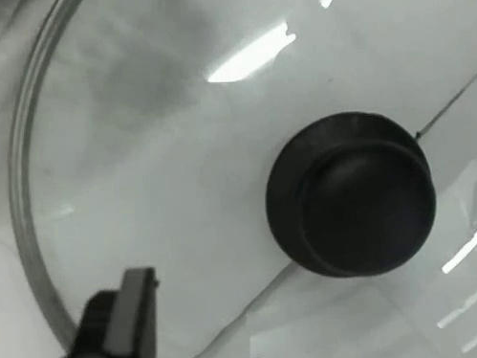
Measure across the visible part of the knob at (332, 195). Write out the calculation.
Actual size ≈ 6.3 cm
Edge pixels: (265, 200), (434, 189)
Size in pixels = √((434 − 265)² + (200 − 189)²) = 169 px
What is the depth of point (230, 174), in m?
0.285
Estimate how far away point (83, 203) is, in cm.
28.4
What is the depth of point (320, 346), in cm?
30.1
